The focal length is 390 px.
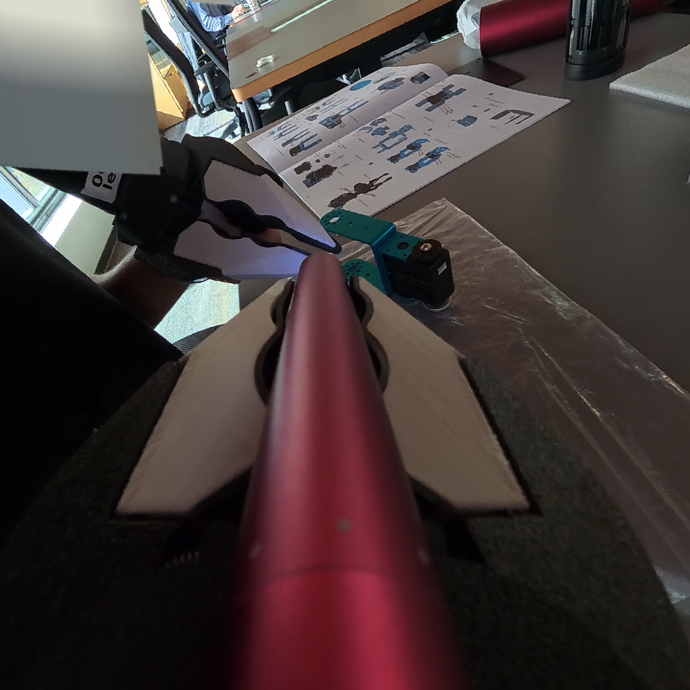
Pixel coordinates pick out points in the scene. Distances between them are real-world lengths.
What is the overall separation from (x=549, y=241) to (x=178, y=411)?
0.980ft

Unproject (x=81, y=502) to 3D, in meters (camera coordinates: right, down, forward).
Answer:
(-0.043, 0.025, 0.063)

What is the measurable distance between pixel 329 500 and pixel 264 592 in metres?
0.018

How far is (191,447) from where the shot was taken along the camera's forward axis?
0.073 meters

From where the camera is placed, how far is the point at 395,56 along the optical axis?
1.116m

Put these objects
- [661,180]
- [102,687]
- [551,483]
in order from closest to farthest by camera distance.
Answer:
[102,687] < [551,483] < [661,180]

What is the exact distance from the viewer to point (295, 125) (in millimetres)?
620

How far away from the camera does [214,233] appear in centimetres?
22.3

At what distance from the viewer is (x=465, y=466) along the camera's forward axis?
0.072 m

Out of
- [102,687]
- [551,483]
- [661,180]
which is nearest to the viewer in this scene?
[102,687]

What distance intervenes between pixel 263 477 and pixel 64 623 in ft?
0.103

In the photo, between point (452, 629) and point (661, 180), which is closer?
point (452, 629)

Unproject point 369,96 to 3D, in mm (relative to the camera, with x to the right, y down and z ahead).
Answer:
(37, -381, 576)

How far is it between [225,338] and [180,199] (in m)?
0.179

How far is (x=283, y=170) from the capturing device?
1.749 ft

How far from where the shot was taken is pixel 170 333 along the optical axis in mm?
1704

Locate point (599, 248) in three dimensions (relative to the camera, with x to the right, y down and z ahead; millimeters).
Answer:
(175, -68, 275)

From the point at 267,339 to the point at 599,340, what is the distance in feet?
0.703

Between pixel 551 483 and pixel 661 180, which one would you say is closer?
pixel 551 483

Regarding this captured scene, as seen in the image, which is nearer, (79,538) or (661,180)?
(79,538)

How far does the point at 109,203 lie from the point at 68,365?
0.349ft

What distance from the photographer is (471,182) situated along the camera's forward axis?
375 mm

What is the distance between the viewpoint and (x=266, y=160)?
1.872ft
